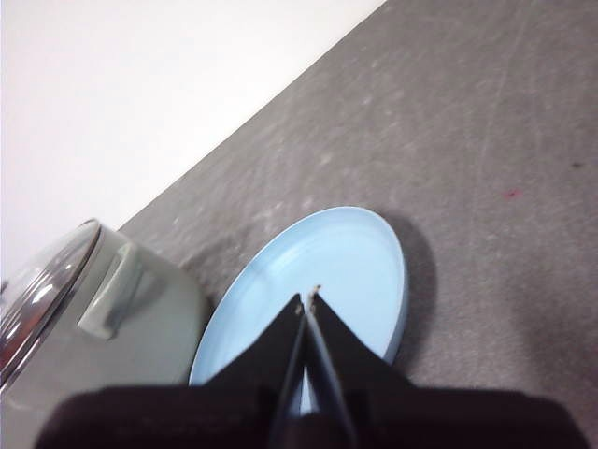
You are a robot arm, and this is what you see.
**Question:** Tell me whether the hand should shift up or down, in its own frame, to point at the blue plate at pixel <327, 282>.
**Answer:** Down.

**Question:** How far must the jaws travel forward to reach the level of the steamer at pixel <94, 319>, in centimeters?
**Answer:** 13 centimeters.

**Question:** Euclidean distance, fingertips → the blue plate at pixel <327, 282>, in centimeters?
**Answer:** 20 centimeters.

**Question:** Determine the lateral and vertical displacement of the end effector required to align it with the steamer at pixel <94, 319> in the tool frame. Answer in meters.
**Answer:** 0.15 meters to the left, 0.10 meters down.

